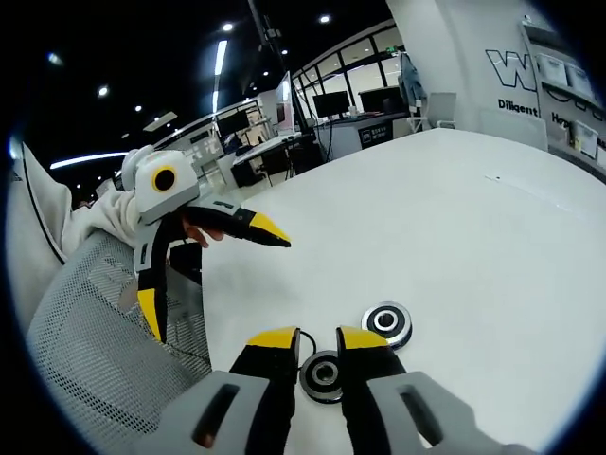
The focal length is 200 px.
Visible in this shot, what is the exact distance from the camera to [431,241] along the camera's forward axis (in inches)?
8.75

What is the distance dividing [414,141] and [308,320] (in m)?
0.75

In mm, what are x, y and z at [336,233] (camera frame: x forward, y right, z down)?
(296, 36, 1)

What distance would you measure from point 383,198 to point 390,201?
17mm

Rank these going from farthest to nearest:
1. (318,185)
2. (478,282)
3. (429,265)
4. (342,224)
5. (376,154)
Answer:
1. (376,154)
2. (318,185)
3. (342,224)
4. (429,265)
5. (478,282)

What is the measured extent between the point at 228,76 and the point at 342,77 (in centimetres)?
234.6

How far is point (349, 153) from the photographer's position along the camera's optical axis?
2132 millimetres

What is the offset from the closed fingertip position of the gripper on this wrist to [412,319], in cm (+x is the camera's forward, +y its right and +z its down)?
(2.5, 8.5, 1.5)

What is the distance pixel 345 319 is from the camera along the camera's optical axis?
175mm

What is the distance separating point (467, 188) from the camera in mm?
291

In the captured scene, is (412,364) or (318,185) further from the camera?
(318,185)

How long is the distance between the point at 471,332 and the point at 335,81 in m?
4.63

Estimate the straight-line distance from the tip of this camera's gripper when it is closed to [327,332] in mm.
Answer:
53

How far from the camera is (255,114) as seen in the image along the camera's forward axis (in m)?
3.85

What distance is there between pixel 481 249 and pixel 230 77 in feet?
15.43

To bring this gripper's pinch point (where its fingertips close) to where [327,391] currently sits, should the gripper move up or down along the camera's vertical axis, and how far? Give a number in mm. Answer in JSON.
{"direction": "down", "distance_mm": 50}

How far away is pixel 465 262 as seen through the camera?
17.6 centimetres

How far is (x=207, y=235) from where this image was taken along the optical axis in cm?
43.6

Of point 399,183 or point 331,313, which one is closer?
point 331,313

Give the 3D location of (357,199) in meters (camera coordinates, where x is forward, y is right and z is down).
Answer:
(0.368, 0.085, -0.063)

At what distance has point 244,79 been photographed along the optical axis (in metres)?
0.65

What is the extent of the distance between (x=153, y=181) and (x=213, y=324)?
17.8 centimetres

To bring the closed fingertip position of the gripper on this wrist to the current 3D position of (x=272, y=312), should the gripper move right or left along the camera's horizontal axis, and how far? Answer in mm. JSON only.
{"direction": "left", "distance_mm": 48}

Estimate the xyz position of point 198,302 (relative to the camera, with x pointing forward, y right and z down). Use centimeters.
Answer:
(25.3, -17.1, 10.5)

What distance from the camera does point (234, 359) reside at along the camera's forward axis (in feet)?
0.53

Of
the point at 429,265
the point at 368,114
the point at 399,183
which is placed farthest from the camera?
the point at 368,114

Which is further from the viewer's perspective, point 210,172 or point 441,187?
point 210,172
